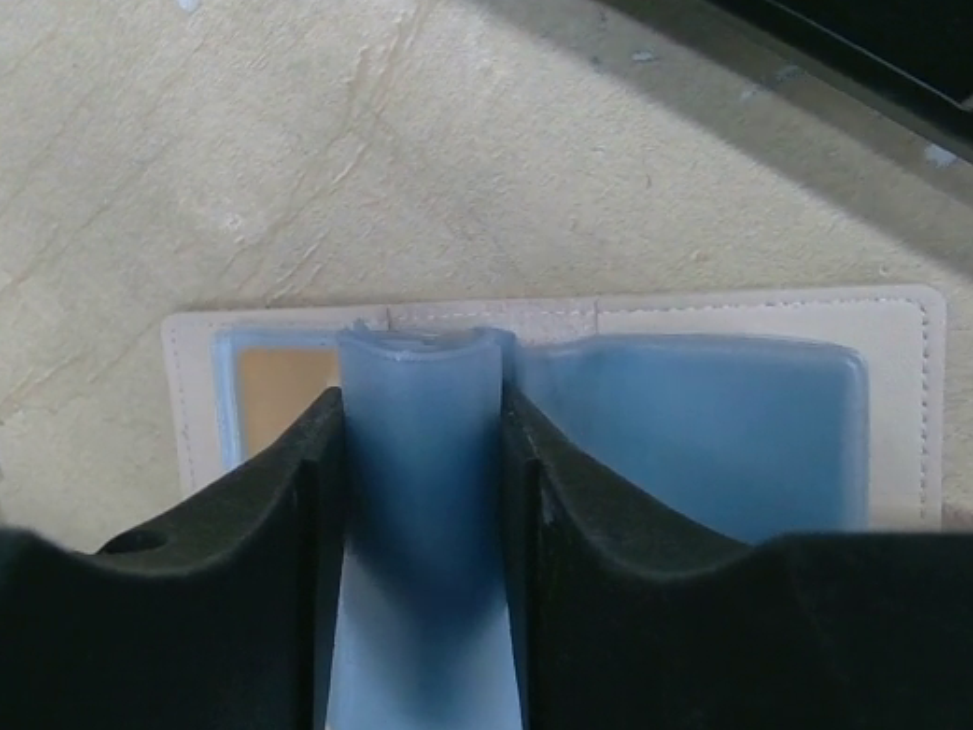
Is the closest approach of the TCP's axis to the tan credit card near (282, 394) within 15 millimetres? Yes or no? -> No.
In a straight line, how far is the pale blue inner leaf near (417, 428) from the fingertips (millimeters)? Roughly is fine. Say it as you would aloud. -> Twenty-two millimetres.
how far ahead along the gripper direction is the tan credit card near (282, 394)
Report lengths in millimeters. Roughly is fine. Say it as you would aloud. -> Ten millimetres.
